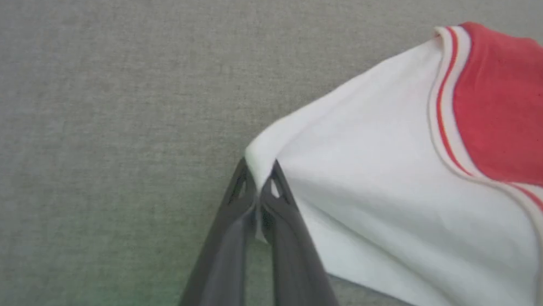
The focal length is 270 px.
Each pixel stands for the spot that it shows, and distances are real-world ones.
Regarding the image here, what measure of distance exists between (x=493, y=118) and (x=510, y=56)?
0.046 metres

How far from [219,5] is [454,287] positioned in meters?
0.179

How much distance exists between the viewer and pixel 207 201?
10.5 centimetres

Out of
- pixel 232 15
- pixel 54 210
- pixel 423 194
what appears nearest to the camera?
pixel 54 210

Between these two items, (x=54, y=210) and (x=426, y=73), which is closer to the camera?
(x=54, y=210)

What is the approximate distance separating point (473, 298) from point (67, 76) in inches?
7.91

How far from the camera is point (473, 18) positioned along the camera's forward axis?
19.7 centimetres

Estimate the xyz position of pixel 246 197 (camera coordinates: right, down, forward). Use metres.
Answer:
(-0.008, 0.014, 0.082)

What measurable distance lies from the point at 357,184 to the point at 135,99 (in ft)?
0.344

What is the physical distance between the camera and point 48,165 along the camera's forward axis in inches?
3.91

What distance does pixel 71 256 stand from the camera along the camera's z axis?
3.52 inches

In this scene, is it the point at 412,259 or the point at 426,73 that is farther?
the point at 426,73

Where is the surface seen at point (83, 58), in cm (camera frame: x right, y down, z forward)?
(-9.2, -4.6, 12.1)

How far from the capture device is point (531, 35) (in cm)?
20.5

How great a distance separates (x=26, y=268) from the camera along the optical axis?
0.085 m

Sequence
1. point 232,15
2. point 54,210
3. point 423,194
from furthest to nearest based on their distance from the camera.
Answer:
point 232,15, point 423,194, point 54,210

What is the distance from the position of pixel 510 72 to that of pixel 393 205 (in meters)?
0.125

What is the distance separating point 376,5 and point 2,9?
224mm

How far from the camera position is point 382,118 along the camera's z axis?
0.135m

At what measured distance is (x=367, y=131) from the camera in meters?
0.129

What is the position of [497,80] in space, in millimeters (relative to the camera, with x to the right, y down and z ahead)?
(132, -42, 161)

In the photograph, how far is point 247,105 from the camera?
12.6cm

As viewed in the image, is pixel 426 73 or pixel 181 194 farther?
pixel 426 73
